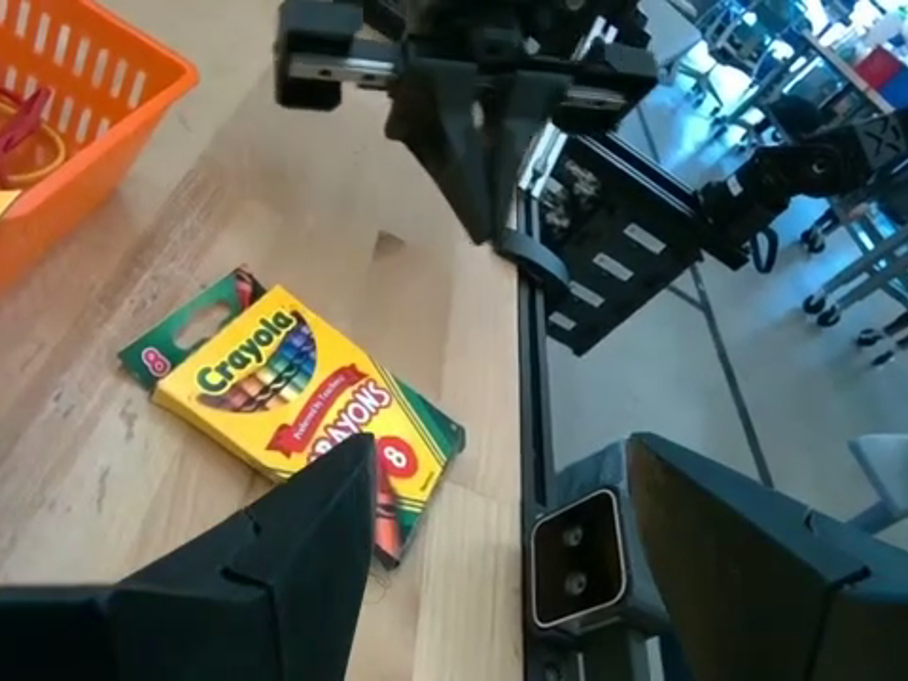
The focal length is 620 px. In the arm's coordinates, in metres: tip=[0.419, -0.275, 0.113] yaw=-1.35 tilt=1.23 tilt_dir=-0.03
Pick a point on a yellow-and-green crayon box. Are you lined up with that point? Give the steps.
Yellow-and-green crayon box: at (280, 388)
Where the gripper would land if it went straight down: (253, 648)
Offset right in the picture: about -0.014 m (measured parallel to the ground, though from here the point appears right of the landing spot)
Offset up in the picture: about 0.083 m
Picture right, in the arm's axes = (cos(yaw), sin(yaw)) = (cos(-1.35), sin(-1.35)) = (0.219, -0.976)
Picture up, in the arm's axes = (-sin(yaw), cos(yaw)) = (0.976, 0.219)
Move = offset right * picture right + offset up * picture up = -0.014 * (0.219, -0.976) + 0.083 * (0.976, 0.219) = (0.078, 0.032) m
Goal = tip + move = (0.419, -0.275) + (0.078, 0.032) = (0.497, -0.243) m
Length of the move = sqrt(0.078^2 + 0.032^2) = 0.084 m
Lined up (within 0.02 m)? 0.084 >= 0.02, so no
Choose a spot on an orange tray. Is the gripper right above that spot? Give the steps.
Orange tray: at (53, 44)
Where the gripper would land if it went straight down: (253, 648)
Offset right in the picture: about -0.135 m
Offset up in the picture: about 0.174 m
Picture right, in the arm's axes = (cos(yaw), sin(yaw)) = (cos(-1.35), sin(-1.35)) = (0.219, -0.976)
Picture up, in the arm's axes = (-sin(yaw), cos(yaw)) = (0.976, 0.219)
Move = offset right * picture right + offset up * picture up = -0.135 * (0.219, -0.976) + 0.174 * (0.976, 0.219) = (0.140, 0.170) m
Goal = tip + move = (0.419, -0.275) + (0.140, 0.170) = (0.559, -0.105) m
Length of the move = sqrt(0.140^2 + 0.170^2) = 0.220 m
Lined up (within 0.02 m)? 0.220 >= 0.02, so no
